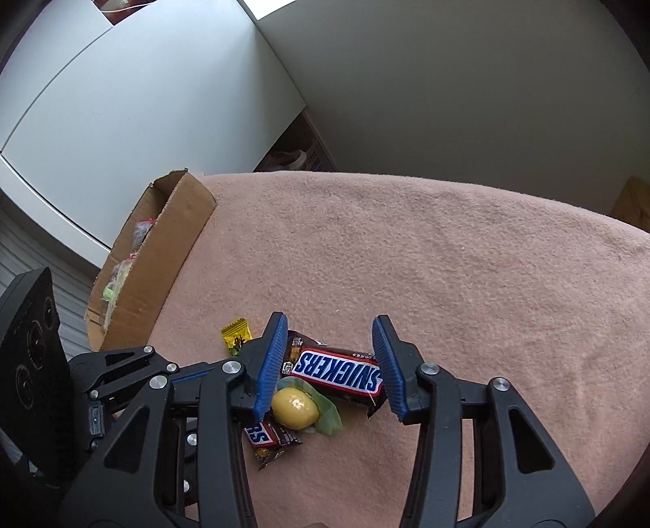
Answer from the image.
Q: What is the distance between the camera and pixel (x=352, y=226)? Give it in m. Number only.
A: 0.188
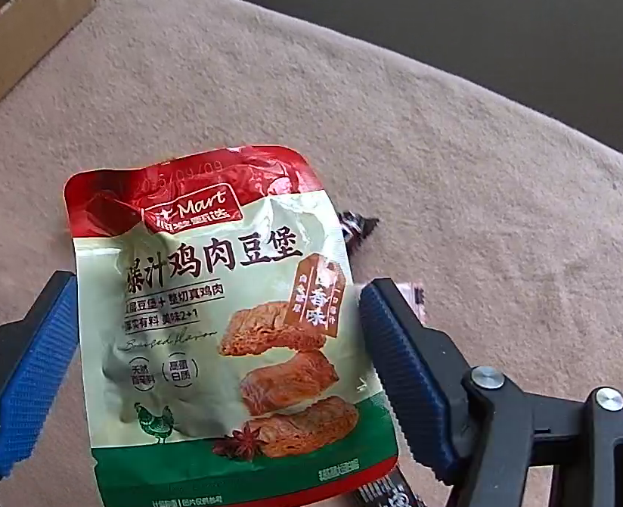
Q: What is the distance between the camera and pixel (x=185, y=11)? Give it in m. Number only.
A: 0.311
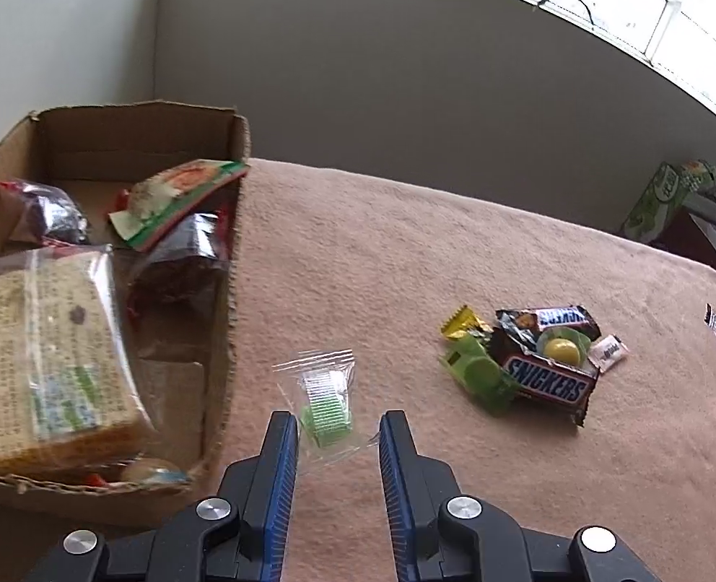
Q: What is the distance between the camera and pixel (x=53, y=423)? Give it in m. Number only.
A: 0.133
